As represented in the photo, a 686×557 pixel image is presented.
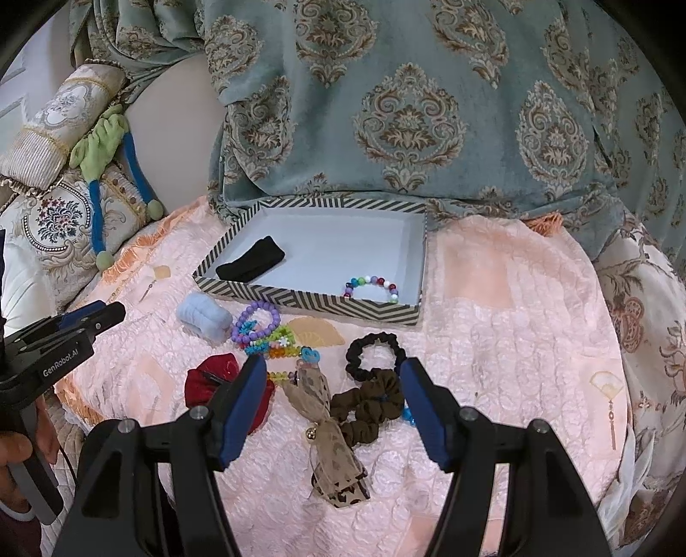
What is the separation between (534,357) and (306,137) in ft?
1.726

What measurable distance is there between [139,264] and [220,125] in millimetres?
406

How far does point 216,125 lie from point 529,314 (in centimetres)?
77.7

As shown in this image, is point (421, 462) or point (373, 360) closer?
point (421, 462)

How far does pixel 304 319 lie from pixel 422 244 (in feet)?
0.654

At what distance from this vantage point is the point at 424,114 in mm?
372

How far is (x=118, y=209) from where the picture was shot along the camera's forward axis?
63.0cm

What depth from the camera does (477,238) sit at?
1.233 feet

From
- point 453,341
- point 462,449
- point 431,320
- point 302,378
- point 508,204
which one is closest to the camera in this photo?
point 462,449

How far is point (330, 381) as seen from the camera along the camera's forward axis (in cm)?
25.4

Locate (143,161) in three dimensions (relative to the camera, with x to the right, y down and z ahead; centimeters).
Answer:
(-66.1, -46.1, 66.2)

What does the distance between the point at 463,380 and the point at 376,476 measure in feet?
0.412

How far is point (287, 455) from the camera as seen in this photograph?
19.8 cm

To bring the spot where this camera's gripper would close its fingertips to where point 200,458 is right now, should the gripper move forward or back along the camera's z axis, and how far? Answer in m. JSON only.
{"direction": "back", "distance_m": 0.075}

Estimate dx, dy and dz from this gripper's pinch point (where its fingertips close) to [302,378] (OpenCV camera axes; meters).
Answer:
(-0.028, 0.042, 0.102)

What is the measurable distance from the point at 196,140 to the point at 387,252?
24.80 inches

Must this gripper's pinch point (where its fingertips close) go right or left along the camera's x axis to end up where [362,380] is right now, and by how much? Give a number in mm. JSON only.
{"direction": "right", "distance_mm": 28}

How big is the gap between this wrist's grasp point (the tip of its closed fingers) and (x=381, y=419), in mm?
107

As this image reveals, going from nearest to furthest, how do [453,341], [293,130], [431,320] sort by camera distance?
[453,341], [431,320], [293,130]

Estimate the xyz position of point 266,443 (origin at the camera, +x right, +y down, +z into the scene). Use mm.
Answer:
(-60, 139, 208)

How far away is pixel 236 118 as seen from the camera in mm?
442

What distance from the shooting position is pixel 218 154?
525 millimetres

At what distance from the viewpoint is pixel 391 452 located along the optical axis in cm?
18.8

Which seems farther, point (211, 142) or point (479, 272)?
point (211, 142)

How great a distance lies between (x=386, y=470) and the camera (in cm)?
17.7

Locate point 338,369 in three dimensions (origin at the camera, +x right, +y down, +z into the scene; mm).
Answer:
(7, 79, 263)

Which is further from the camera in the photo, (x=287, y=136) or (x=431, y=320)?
(x=287, y=136)
